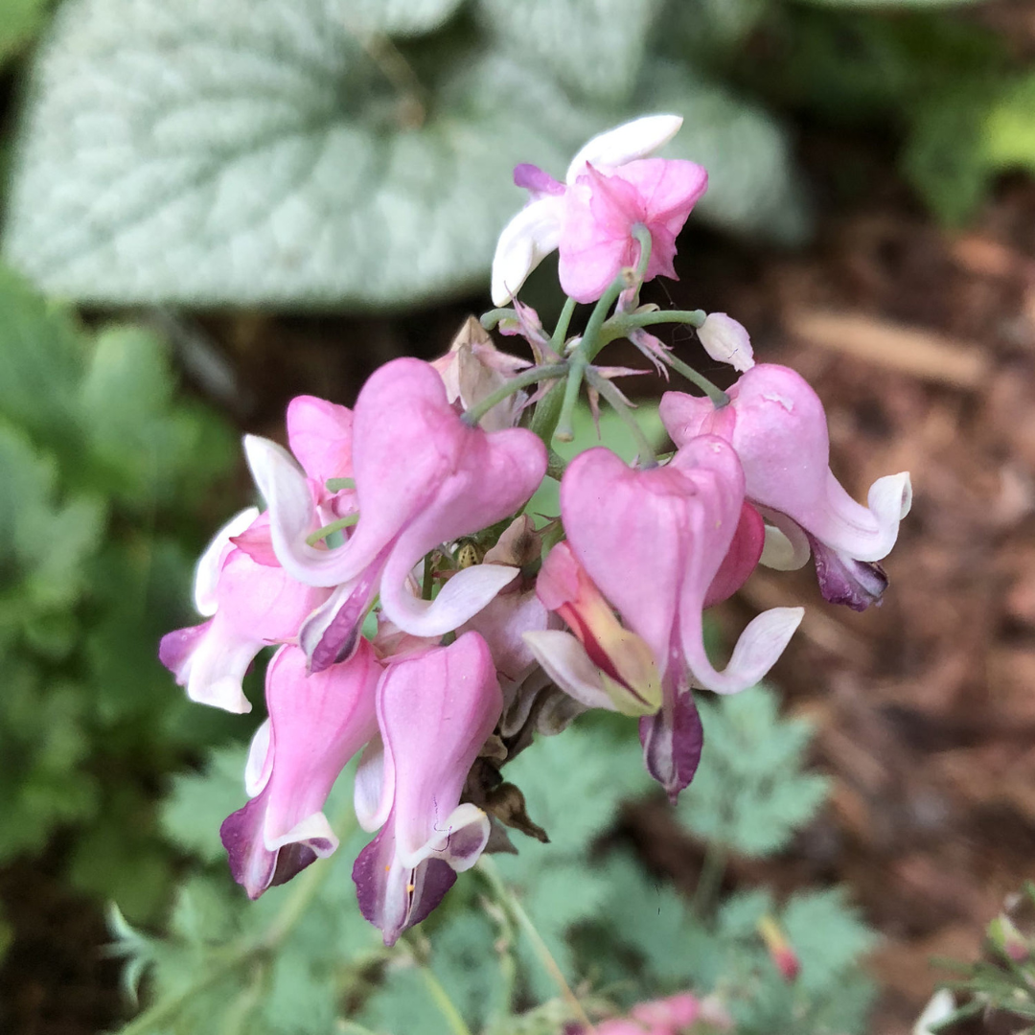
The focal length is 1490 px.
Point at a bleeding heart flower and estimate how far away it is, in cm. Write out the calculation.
Position in the image: (424, 781)
Opposite edges: (389, 943), (467, 632)
Apparent size = √((467 - 389)² + (943 - 632)²) = 321 px
Physical size ≈ 2.3 cm
Distance from the camera = focal length × physical size / apparent size = 1490 × 2.3 / 321 = 10.7 cm
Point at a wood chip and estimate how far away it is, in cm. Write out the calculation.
Position in the image: (892, 347)
Opposite edges: (785, 318), (987, 372)
Apparent size = √((987 - 785)² + (372 - 318)²) = 209 px
Physical size ≈ 4.6 cm
Distance from the camera = focal length × physical size / apparent size = 1490 × 4.6 / 209 = 32.8 cm
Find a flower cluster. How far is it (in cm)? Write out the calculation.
Position in the image: (495, 576)
Opposite edges: (229, 855), (732, 321)
Apparent size = √((732 - 229)² + (855 - 321)²) = 734 px
Physical size ≈ 5.3 cm
Distance from the camera = focal length × physical size / apparent size = 1490 × 5.3 / 734 = 10.8 cm
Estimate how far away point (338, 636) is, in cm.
10.3
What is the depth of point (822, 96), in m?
0.333
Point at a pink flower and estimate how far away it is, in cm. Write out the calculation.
Position in the image: (670, 579)
Opposite edges: (648, 470), (688, 780)
Apparent size = √((688 - 648)² + (780 - 470)²) = 313 px
Physical size ≈ 2.1 cm
Distance from the camera = focal length × physical size / apparent size = 1490 × 2.1 / 313 = 10.0 cm
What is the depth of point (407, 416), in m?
0.101
